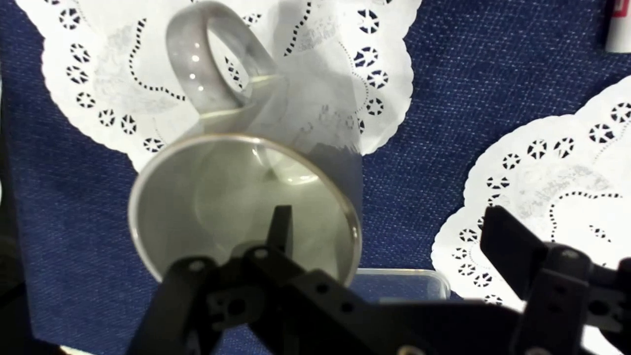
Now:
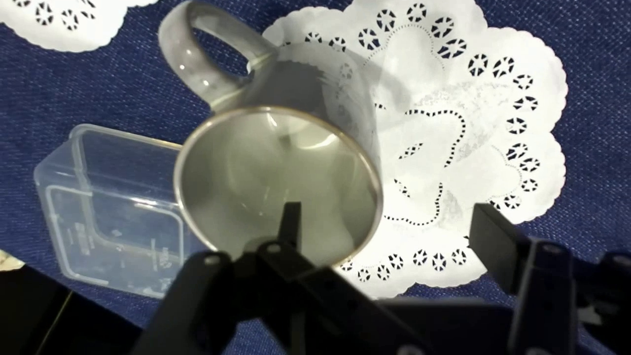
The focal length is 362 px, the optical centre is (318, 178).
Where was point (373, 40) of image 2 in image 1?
[604, 132]
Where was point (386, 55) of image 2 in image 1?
[619, 142]
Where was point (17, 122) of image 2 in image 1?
hidden
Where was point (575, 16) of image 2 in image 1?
out of view
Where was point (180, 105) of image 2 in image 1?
[395, 233]
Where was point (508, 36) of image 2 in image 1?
out of view
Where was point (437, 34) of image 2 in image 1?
out of view
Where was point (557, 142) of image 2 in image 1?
out of view
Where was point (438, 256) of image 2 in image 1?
out of view
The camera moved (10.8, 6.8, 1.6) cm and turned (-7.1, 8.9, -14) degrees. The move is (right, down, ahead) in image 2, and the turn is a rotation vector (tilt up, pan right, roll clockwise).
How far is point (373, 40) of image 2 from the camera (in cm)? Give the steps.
Same point in image 1: (604, 132)
Lens distortion: small
Without the rotation = (604, 132) rotated by (7.1, -8.9, 14) degrees = (532, 151)
Parallax in x = 532 - 373 = 159 px
Pixels from centre = 532 - 318 = 214 px
Depth = (focal length * move right - pixels from centre * move ahead) / parallax = (362 * 10.8 - 214 * 1.6) / 159 = (3909.6 - 342.4) / 159 = 3567.2 / 159 = 22.4 cm
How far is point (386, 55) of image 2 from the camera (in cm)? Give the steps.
Same point in image 1: (619, 142)
Lens distortion: small
Without the rotation = (619, 142) rotated by (7.1, -8.9, 14) degrees = (541, 163)
Parallax in x = 541 - 386 = 155 px
Pixels from centre = 541 - 318 = 223 px
Depth = (focal length * move right - pixels from centre * move ahead) / parallax = (362 * 10.8 - 223 * 1.6) / 155 = (3909.6 - 356.8) / 155 = 3552.8 / 155 = 22.9 cm
